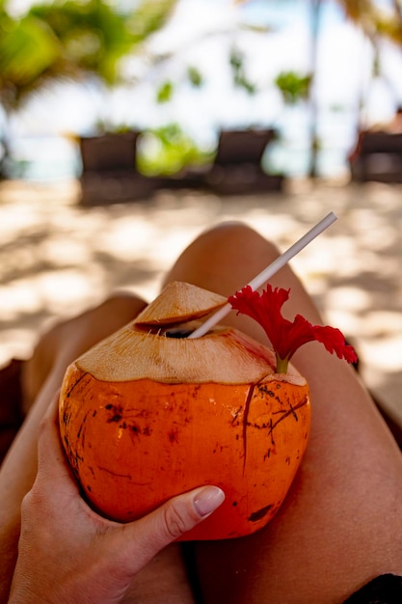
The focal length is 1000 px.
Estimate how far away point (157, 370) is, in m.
0.568
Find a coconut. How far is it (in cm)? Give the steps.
Location: (183, 418)
Edge pixels: (64, 379), (303, 454)
Apparent span = √((303 - 64)² + (454 - 379)²) = 250 px
True span ≈ 14.5 cm
Distance = focal length × true span / apparent span = 1000 × 14.5 / 250 = 58.0 cm
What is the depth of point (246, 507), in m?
0.597
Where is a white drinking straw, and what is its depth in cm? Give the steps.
Location: (269, 272)
Edge pixels: (192, 338), (335, 216)
Apparent span = √((335 - 192)² + (338 - 216)²) = 188 px
True span ≈ 11.6 cm
Distance = focal length × true span / apparent span = 1000 × 11.6 / 188 = 61.7 cm
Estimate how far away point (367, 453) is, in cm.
74.4
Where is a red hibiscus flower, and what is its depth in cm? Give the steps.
Location: (286, 328)
Edge pixels: (232, 295), (355, 362)
Apparent span = √((355 - 232)² + (362 - 295)²) = 140 px
True span ≈ 8.2 cm
Distance = focal length × true span / apparent span = 1000 × 8.2 / 140 = 58.6 cm
